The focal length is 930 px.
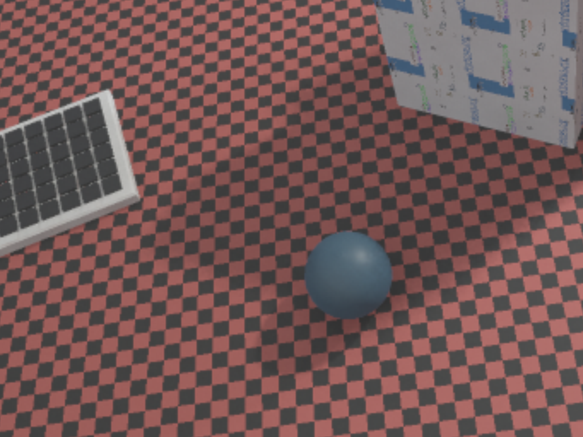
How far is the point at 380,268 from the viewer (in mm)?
690

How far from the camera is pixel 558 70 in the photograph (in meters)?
0.68

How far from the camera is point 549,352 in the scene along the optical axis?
680mm

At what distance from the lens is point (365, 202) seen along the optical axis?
0.78 metres

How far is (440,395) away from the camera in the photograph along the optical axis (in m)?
0.69

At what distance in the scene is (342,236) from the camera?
2.298ft

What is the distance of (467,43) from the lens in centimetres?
70.4

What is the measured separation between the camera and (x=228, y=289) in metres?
0.77
